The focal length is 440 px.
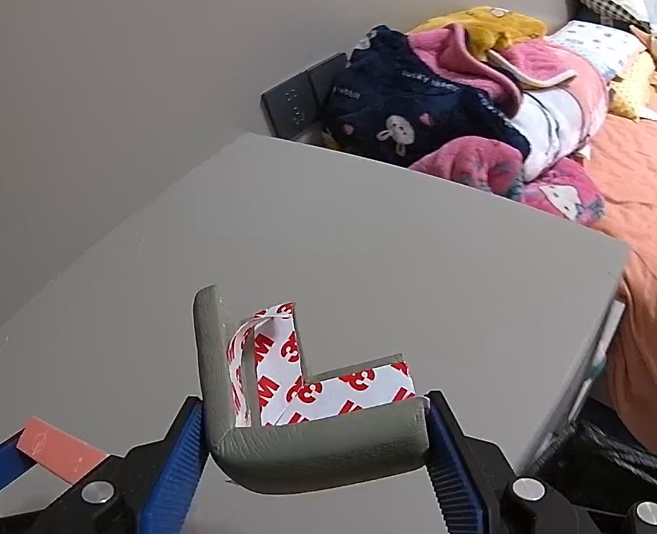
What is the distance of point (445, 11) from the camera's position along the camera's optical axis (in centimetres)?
79.8

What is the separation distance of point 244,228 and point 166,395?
0.606ft

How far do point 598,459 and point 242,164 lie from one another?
48.4 cm

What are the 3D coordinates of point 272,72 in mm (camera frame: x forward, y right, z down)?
(586, -77, -279)

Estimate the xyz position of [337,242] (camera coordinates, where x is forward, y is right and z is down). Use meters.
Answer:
(0.368, 0.008, -0.021)

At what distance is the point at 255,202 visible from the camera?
449 mm

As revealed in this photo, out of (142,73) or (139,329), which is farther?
(142,73)

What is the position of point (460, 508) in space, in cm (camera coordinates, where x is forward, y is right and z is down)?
(7.6, 2.7, 4.8)

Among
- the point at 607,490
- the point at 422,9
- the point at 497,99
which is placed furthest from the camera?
the point at 422,9

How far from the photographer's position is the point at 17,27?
1.073ft

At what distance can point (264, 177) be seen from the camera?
48.3 centimetres

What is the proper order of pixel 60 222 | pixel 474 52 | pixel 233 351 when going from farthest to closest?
pixel 474 52, pixel 60 222, pixel 233 351

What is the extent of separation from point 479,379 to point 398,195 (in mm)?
200

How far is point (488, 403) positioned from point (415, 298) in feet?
0.312

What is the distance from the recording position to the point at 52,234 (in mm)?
447

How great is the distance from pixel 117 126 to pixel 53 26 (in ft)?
0.491

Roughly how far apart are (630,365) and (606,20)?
134.5 centimetres

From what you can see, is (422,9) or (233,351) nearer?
(233,351)

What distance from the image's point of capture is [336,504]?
0.213 meters

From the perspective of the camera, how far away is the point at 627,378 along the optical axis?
653 millimetres

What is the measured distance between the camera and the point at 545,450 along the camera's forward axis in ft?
0.913

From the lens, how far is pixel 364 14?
65.9 cm

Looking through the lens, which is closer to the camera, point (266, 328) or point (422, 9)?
point (266, 328)
